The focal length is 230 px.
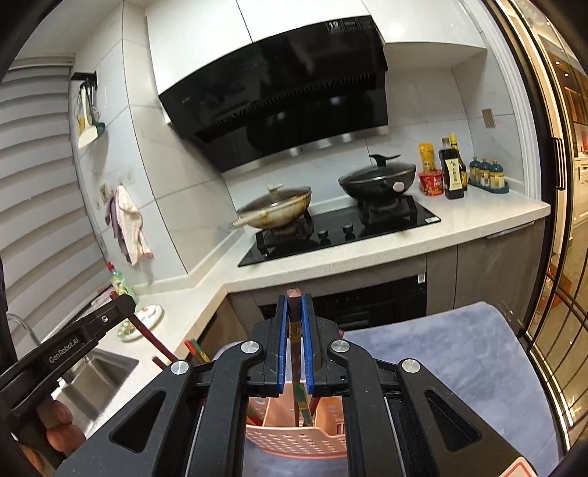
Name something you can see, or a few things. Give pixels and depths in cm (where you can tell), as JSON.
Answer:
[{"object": "grey-blue cloth", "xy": [459, 352], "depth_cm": 29.7}, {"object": "gold band", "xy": [295, 330]}]

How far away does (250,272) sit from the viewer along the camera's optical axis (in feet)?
2.55

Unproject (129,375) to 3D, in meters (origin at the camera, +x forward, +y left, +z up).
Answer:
(0.389, 0.422, -0.327)

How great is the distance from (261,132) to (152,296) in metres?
0.89

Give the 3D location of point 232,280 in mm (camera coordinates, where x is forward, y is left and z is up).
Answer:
(760, 220, -116)

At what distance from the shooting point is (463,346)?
303 mm

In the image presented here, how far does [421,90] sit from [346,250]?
3.268 ft

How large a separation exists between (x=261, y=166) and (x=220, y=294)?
2.383 feet

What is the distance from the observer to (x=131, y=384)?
1.171ft

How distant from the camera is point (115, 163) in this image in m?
0.64

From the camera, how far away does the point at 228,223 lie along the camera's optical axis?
3.807ft

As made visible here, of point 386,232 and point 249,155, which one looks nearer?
point 386,232

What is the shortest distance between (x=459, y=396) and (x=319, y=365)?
34.6cm

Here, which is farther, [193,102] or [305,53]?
[193,102]

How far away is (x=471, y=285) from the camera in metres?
0.64

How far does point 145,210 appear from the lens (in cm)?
69.7

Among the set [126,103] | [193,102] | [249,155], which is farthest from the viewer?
[249,155]

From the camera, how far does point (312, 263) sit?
0.69m
